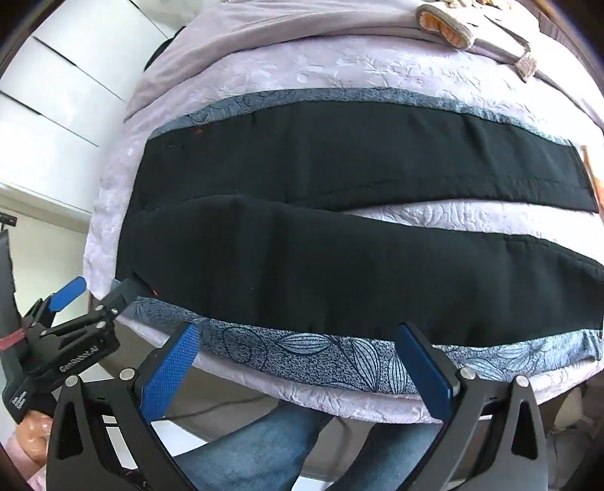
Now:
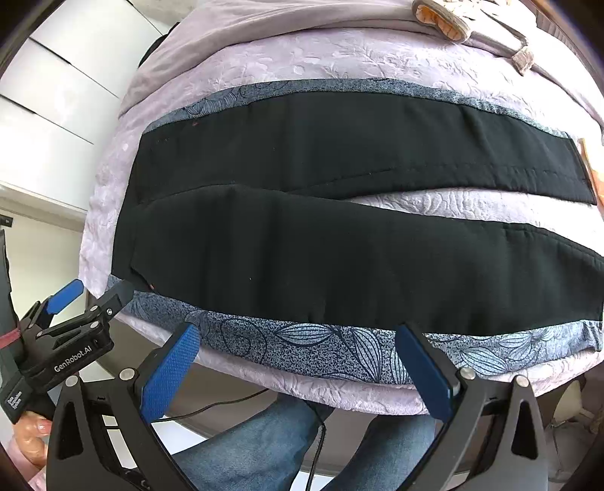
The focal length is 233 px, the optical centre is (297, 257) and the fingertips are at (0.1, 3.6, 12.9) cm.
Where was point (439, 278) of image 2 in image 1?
[439, 290]
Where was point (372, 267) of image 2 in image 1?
[372, 280]
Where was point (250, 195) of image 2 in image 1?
[253, 206]
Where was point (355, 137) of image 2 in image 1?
[358, 148]
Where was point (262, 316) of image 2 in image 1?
[263, 326]
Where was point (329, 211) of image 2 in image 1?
[331, 223]
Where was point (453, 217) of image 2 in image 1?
[453, 229]
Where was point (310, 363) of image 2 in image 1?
[309, 372]
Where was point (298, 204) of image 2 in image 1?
[300, 216]
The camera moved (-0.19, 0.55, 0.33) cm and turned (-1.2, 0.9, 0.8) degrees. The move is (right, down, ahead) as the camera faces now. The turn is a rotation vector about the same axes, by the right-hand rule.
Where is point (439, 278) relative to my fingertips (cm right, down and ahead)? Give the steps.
Same point in image 1: (439, 290)
Lens distortion: too large to triangulate
Estimated depth ~ 17.7 cm
Right of the camera ~ 12.6 cm
Down from the camera ~ 1.9 cm
Offset = (right, down, depth) - fingertips = (12.6, 1.9, 17.7) - (0.1, 3.6, 12.9) = (12.5, -1.7, 4.8) cm
Would closing now pinch that exact spot? no
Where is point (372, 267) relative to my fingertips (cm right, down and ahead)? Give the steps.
Same point in image 1: (372, 280)
Lens distortion: small
Corrected for the turn = (372, 280) rotated by (1.2, -0.9, -0.8) degrees = (368, 274)
Shift in y = 274 - 267 = 7 px, too small to triangulate
Estimated depth ~ 19.2 cm
Right of the camera ~ 6.4 cm
Down from the camera ~ 0.9 cm
Offset = (right, down, depth) - fingertips = (6.4, 0.9, 19.2) - (0.1, 3.6, 12.9) = (6.3, -2.7, 6.3) cm
Would closing now pinch that exact spot? no
